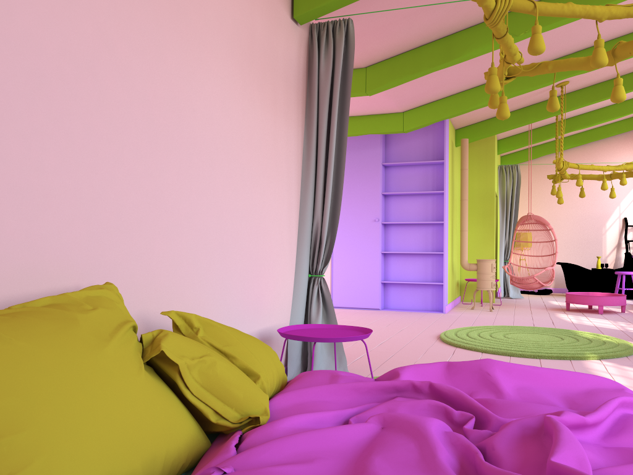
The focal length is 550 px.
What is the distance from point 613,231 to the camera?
12431 mm

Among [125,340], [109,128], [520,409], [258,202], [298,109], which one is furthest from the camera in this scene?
[298,109]

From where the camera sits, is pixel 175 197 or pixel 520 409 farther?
pixel 175 197

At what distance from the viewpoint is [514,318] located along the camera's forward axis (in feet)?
25.7

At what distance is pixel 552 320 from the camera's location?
7699 mm

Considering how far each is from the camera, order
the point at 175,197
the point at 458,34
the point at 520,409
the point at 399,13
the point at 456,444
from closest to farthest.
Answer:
the point at 456,444, the point at 520,409, the point at 175,197, the point at 399,13, the point at 458,34

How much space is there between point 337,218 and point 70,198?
7.96 ft

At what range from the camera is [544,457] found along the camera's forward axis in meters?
1.46

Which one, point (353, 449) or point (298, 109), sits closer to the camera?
point (353, 449)

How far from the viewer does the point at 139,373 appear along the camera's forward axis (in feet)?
5.31

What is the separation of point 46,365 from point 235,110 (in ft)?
7.18

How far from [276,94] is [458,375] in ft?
7.74

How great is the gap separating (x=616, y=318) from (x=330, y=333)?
6268 millimetres

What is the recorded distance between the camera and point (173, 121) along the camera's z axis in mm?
2680

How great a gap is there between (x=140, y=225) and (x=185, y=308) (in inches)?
21.2

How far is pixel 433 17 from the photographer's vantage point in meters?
5.15

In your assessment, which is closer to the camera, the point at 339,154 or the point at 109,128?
the point at 109,128

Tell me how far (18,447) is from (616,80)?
4199 millimetres

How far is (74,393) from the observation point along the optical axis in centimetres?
138

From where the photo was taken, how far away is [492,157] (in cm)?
1025

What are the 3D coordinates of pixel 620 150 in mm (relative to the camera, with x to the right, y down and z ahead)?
(6874, -2108, 12403)

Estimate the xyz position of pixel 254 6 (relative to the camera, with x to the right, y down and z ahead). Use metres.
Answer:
(-0.40, -1.51, 3.49)

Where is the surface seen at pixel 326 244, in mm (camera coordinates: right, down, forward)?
(75, 6, 4288)
